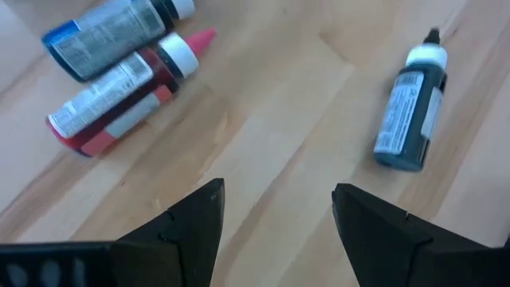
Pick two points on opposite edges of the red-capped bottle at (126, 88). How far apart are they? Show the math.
Physical size: about 11.8 cm
Edge pixels: (53, 133), (214, 36)
Apparent size = sqrt((214 - 53)^2 + (133 - 36)^2) = 188 px
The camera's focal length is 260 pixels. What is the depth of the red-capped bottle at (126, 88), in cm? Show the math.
Depth = focal length * physical size / apparent size = 260 * 11.8 / 188 = 16.3 cm
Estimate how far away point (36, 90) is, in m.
0.179
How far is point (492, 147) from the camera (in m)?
0.223
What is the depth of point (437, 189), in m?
0.211
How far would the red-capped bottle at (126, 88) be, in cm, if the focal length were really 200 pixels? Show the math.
Depth = focal length * physical size / apparent size = 200 * 11.8 / 188 = 12.6 cm
